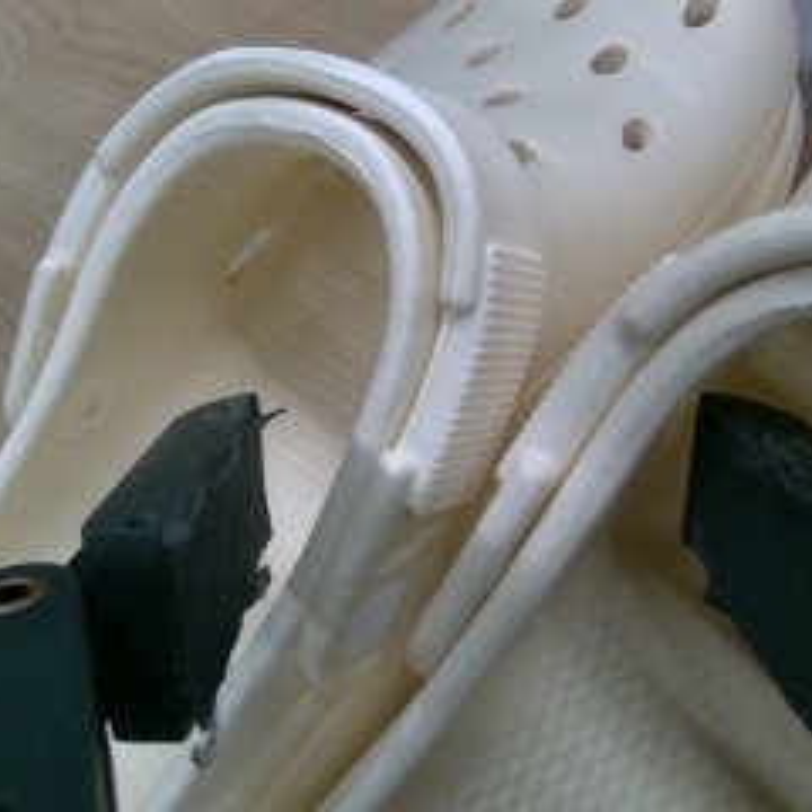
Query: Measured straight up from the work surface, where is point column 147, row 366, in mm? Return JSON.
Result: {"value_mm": 40}
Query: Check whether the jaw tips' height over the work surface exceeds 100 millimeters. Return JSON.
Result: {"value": false}
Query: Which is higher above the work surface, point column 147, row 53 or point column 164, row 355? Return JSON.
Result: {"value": "point column 164, row 355"}
